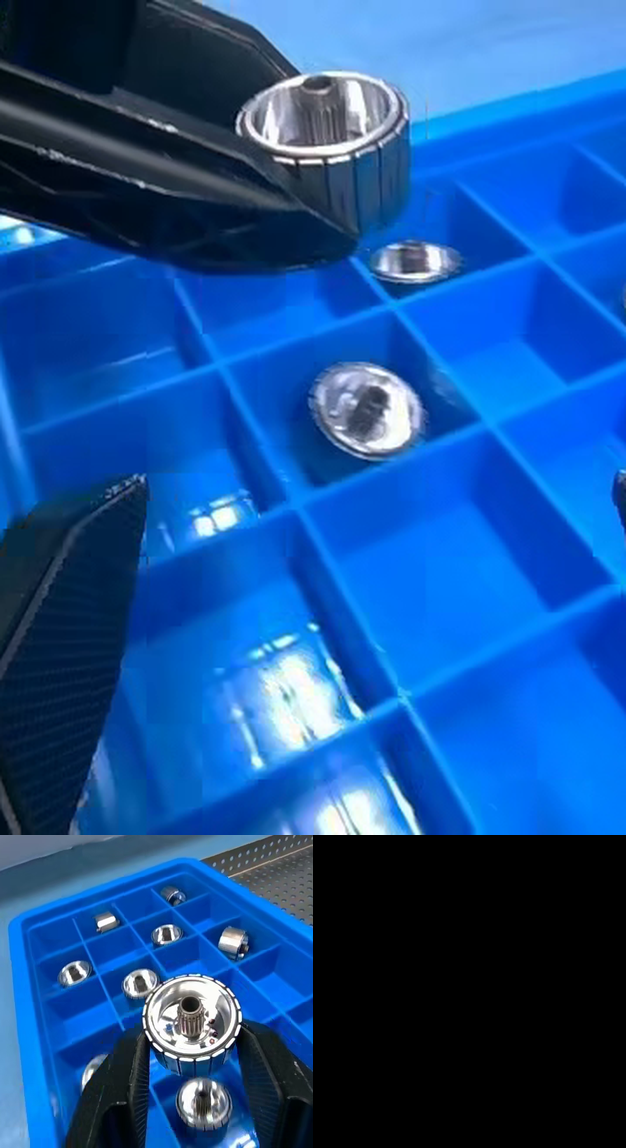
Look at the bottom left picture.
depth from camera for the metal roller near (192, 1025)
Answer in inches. 3.7 in, roughly.
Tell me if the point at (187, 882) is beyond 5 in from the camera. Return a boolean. True
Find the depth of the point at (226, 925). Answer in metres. Approximately 0.257 m.
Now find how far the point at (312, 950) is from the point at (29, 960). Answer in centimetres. Around 23.3 cm.
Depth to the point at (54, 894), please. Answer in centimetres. The camera is 41.7 cm from the point at (54, 894).
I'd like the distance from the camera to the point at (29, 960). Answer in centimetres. 22.4 cm.
